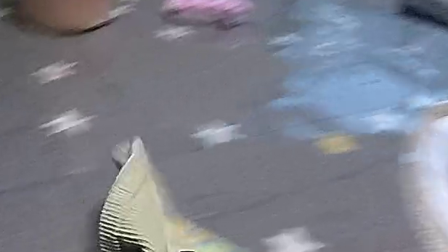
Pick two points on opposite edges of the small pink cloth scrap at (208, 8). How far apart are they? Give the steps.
True size ≈ 8.0 cm
Endpoints: (163, 2), (250, 14)
Size in pixels = √((250 - 163)² + (14 - 2)²) = 88 px
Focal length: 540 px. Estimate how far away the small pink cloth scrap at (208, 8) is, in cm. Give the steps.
Distance = focal length × true size / size in pixels = 540 × 8.0 / 88 = 49.1 cm
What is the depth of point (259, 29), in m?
0.491
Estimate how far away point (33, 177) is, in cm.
27.5
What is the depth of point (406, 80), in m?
0.432
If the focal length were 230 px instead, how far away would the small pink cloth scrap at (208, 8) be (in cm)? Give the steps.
Distance = focal length × true size / size in pixels = 230 × 8.0 / 88 = 20.9 cm
